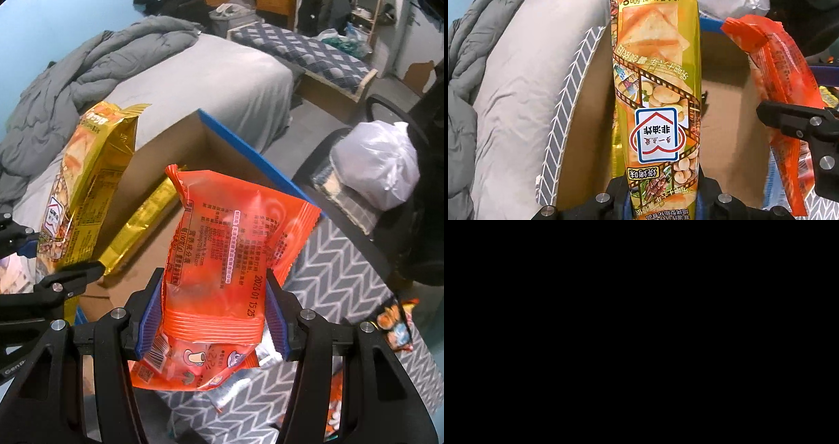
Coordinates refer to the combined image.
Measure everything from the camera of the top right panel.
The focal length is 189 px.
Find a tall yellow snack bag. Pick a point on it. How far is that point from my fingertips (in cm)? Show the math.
Where the fingertips would meet: at (661, 163), depth: about 13.1 cm
Tall yellow snack bag: at (657, 91), depth: about 7.7 cm
Forward = object depth - fingertip depth = 7.7 - 13.1 = -5.4 cm
Right of the fingertips: about -0.1 cm
Down from the fingertips: about -4.4 cm
Total distance = sqrt(forward^2 + right^2 + down^2) = sqrt((-5.4)^2 + (-0.1)^2 + (-4.4)^2) = 7.0 cm
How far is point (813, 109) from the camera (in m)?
0.077
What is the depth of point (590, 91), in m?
0.230
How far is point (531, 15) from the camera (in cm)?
73.6
